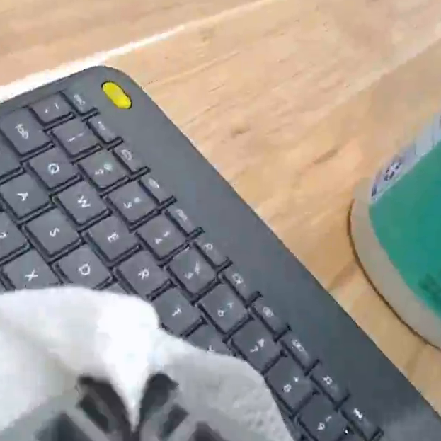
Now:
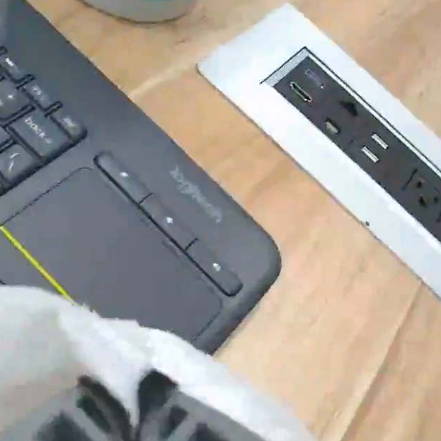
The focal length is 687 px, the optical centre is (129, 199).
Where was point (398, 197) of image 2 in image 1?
out of view
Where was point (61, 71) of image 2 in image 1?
out of view
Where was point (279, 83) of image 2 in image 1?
out of view
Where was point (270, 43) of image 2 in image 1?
out of view
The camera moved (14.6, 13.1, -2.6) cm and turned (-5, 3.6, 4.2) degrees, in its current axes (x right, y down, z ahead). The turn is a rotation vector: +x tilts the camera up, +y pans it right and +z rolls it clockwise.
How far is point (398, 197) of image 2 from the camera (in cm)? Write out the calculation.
Match in image 1: out of view, so can't triangulate
Depth by eye ≈ 37.3 cm
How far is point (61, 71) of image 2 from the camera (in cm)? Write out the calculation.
Match in image 1: out of view, so can't triangulate
Depth by eye ≈ 29.2 cm
